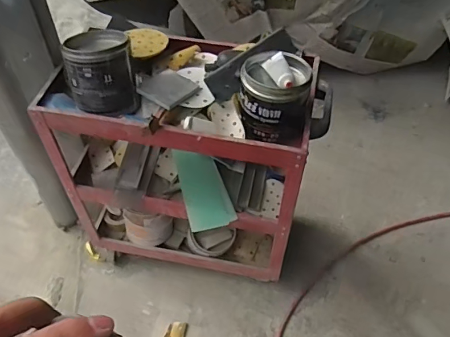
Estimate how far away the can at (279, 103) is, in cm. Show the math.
Endpoints: (274, 51), (274, 143)
Real size ≈ 20.2 cm
Size in pixels = 143 - 51 = 92 px
Focal length ≈ 440 px
Distance from the camera = focal length × real size / size in pixels = 440 × 20.2 / 92 = 96.6 cm
